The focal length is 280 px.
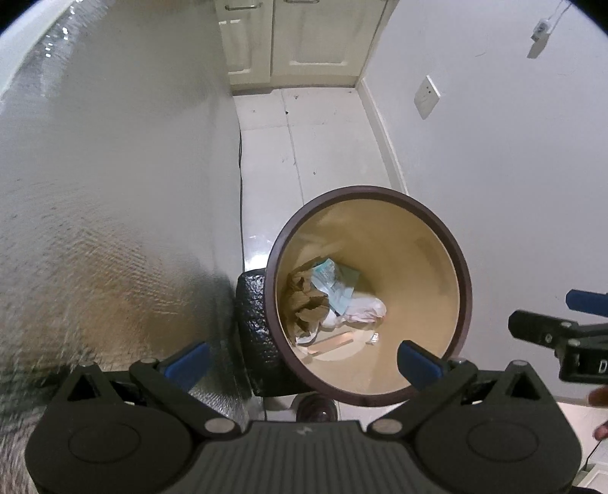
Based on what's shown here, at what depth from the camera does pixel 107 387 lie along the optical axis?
0.226 ft

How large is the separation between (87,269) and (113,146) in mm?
79

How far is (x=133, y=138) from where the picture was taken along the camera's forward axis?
15.7 centimetres

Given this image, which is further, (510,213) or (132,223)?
(510,213)

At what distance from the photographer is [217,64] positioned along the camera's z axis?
507 millimetres

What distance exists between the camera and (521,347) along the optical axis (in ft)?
1.46

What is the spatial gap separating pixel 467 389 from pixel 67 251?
0.16m

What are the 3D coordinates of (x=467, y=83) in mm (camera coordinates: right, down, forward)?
(360, -423, 434)

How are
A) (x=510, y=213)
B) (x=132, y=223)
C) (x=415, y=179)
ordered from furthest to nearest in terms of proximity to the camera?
(x=415, y=179) → (x=510, y=213) → (x=132, y=223)

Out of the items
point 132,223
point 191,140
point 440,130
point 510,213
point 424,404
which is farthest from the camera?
point 440,130

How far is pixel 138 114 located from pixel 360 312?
459 millimetres

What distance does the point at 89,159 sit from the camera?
0.349ft

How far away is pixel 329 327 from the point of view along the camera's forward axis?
1.680ft

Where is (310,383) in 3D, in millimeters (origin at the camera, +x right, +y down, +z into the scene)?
(7, 105, 265)

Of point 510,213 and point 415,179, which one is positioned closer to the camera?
point 510,213

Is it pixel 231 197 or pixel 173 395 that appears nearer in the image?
pixel 173 395

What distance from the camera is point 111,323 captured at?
0.403 feet

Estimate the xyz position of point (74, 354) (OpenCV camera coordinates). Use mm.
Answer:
(-95, 32, 86)

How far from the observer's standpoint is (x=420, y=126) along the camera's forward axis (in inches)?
25.99

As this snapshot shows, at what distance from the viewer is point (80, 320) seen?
0.313 ft

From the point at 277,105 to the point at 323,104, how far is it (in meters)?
0.18

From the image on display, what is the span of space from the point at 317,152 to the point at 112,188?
850 millimetres

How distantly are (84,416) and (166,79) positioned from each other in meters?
0.29
